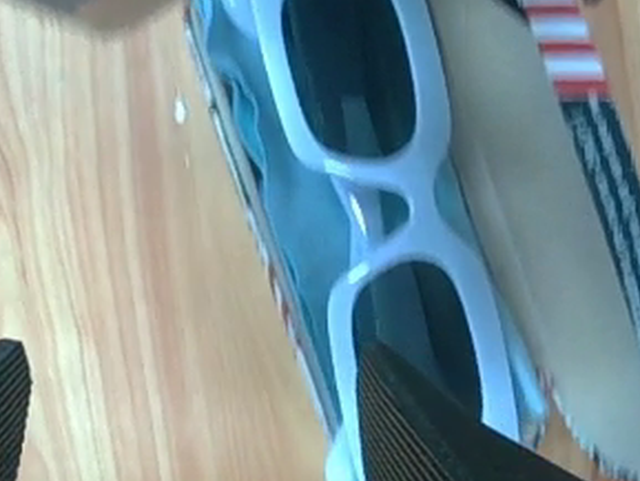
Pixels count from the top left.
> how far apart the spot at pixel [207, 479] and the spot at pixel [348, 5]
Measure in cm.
14.9
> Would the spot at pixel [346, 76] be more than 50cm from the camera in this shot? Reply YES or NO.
NO
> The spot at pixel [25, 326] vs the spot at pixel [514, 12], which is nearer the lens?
spot at pixel [514, 12]
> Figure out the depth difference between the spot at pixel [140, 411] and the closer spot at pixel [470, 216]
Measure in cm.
4.2
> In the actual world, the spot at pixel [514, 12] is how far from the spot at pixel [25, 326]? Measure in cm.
17.9
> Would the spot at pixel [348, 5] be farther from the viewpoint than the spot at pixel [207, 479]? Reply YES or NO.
NO
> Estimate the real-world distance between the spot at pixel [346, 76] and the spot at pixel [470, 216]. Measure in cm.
4.9
